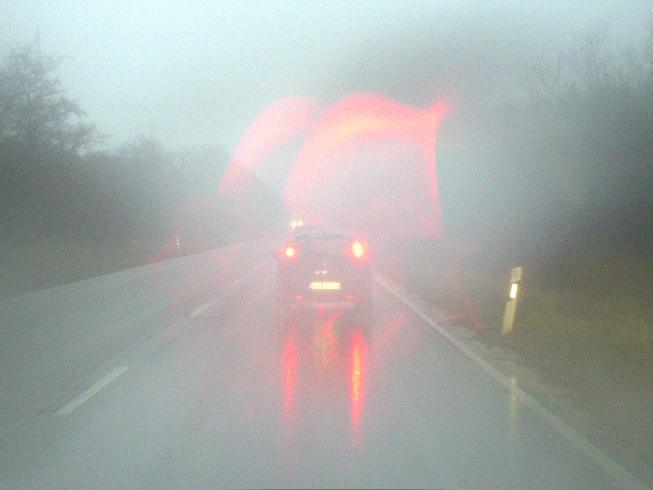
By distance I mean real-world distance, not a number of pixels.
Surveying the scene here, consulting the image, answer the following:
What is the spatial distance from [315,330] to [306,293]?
2.04 ft

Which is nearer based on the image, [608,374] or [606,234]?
[608,374]

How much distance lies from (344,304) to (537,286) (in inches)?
196

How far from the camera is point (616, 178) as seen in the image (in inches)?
1276

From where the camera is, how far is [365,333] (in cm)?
2312

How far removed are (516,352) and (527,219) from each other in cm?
178

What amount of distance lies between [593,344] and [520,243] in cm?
238

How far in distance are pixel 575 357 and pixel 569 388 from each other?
254 centimetres

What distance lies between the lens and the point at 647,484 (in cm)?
826

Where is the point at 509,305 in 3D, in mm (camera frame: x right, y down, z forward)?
(2455, 801, 18767)

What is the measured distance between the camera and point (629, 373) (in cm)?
1399

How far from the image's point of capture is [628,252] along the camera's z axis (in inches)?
1167

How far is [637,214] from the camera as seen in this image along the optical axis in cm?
3011

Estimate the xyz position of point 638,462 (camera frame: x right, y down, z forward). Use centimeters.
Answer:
(204, 141, 913)

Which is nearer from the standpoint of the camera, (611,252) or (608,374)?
(608,374)

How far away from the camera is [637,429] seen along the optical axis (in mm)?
10517

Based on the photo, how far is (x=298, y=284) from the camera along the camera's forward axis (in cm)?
2303

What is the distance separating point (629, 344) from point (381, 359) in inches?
268

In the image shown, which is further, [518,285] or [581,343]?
[518,285]

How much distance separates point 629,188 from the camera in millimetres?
32084

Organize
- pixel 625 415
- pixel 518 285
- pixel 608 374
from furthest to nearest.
pixel 518 285
pixel 608 374
pixel 625 415

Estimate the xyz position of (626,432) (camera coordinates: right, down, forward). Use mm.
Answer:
(2244, 1391, 10470)

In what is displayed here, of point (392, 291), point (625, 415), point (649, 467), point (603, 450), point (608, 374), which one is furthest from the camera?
point (392, 291)
